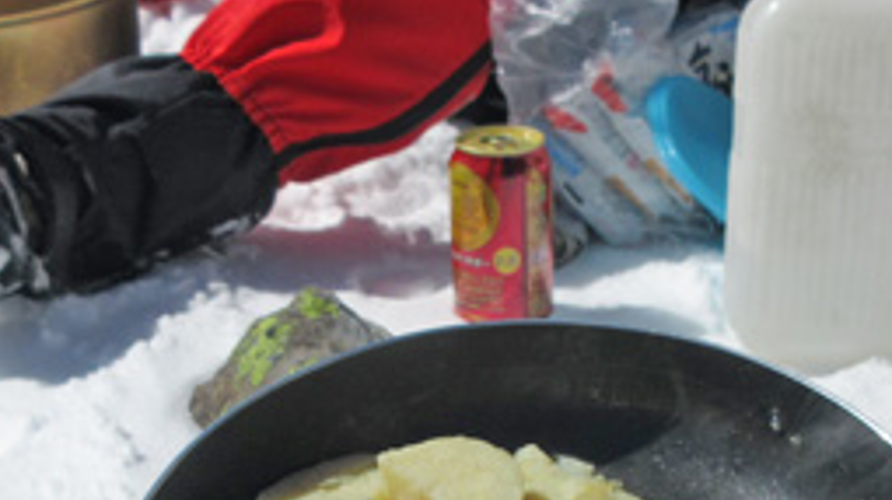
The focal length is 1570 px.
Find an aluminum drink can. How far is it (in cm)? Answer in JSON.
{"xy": [501, 225], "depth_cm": 97.3}
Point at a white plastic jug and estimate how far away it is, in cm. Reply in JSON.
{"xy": [858, 159], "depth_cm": 96.2}
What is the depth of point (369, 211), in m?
1.203
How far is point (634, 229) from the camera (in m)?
1.125
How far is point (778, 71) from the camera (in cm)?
95.7
